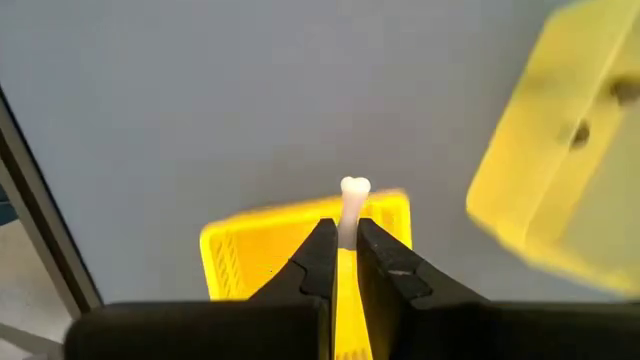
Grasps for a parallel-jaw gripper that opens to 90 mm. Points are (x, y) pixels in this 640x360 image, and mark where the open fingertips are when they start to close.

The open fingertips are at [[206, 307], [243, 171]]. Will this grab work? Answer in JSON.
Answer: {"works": true}

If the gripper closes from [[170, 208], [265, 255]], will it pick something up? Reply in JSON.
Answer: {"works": true}

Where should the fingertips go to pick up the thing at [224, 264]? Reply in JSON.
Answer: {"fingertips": [[191, 204], [251, 236]]}

